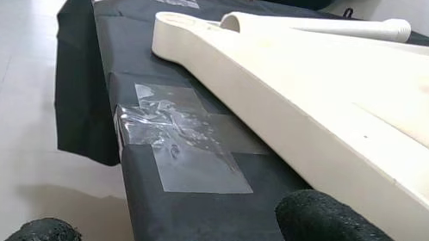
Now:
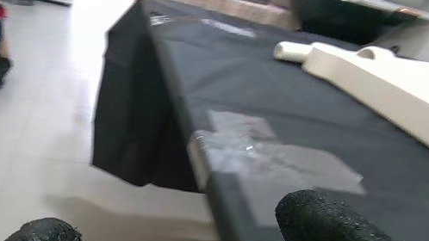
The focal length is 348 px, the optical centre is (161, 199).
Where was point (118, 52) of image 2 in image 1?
[70, 33]
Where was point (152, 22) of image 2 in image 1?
[94, 0]
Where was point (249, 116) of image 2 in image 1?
[176, 87]
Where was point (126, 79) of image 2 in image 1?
[80, 62]
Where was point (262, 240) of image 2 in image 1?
[162, 207]
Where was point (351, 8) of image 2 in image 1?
out of view
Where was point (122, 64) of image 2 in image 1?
[74, 46]
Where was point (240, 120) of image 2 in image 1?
[166, 91]
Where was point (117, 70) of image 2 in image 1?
[70, 53]
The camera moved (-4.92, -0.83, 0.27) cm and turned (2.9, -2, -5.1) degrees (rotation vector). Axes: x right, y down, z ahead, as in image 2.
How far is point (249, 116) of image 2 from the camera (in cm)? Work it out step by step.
Match in image 1: (176, 87)
Lens distortion: small
Without the rotation = (176, 87) rotated by (-2.9, 2, 5.1) degrees = (197, 108)
Parallax in x = 197 - 249 = -52 px
Pixels from centre = 197 - 161 = 36 px
Depth = (focal length * move right - pixels from centre * move ahead) / parallax = (348 * (-4.92) - 36 * 0.27) / (-52) = (-1712.16 - 9.72) / (-52) = -1721.88 / (-52) = 33.1 cm
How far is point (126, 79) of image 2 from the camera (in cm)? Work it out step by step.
Match in image 1: (80, 62)
Lens distortion: small
Without the rotation = (80, 62) rotated by (-2.9, 2, 5.1) degrees = (105, 77)
Parallax in x = 105 - 126 = -21 px
Pixels from centre = 105 - 161 = -56 px
Depth = (focal length * move right - pixels from centre * move ahead) / parallax = (348 * (-4.92) - (-56) * 0.27) / (-21) = (-1712.16 - (-15.12)) / (-21) = -1697.04 / (-21) = 80.8 cm
